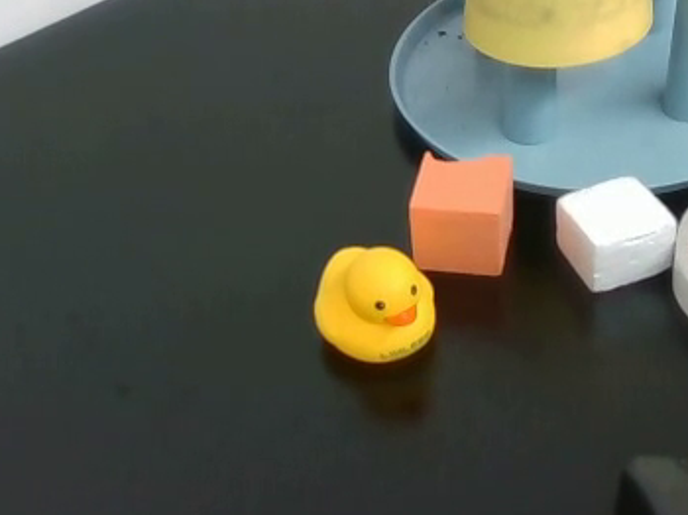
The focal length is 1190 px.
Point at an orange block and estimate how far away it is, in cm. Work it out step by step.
Location: (462, 199)
Endpoints: (459, 272), (462, 162)
Span in pixels = sqrt((462 - 459)**2 + (272 - 162)**2) = 110 px
True span ~ 4.5 cm
Depth = focal length * true span / span in pixels = 1190 * 4.5 / 110 = 48.7 cm
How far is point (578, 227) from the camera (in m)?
0.466
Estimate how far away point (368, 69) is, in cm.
61.2
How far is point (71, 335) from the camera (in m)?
0.494
